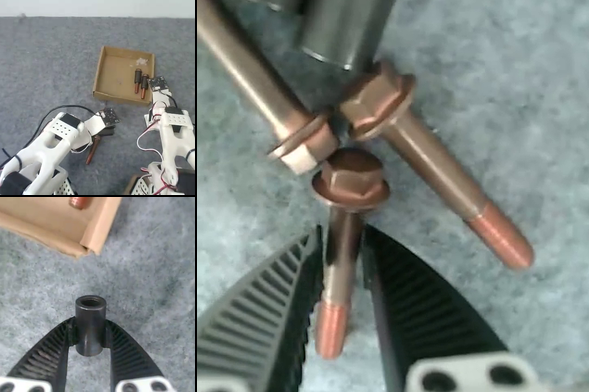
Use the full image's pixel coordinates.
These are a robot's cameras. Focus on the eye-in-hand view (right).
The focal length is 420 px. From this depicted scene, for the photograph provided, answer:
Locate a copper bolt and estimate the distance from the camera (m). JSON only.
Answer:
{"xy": [349, 181], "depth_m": 0.100}

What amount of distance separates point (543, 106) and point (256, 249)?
91 mm

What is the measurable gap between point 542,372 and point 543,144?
0.09 m

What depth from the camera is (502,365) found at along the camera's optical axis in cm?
7.5

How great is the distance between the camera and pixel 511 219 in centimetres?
12.6

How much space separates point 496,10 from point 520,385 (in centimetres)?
8.0

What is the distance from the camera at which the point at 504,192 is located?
0.12 m

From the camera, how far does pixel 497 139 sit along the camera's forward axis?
4.50 inches

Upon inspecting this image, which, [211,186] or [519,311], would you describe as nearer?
[211,186]

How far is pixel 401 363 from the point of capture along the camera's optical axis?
0.265 feet

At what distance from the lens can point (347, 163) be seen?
0.329ft

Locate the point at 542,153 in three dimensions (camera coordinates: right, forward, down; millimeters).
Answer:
(40, 117, -12)

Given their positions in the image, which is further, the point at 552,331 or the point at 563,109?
the point at 552,331

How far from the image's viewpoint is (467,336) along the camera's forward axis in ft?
0.28

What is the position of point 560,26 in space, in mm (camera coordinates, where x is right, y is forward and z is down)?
(40, 102, -40)

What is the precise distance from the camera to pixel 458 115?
111mm

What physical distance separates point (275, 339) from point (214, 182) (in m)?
0.05

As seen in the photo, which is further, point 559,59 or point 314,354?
point 314,354
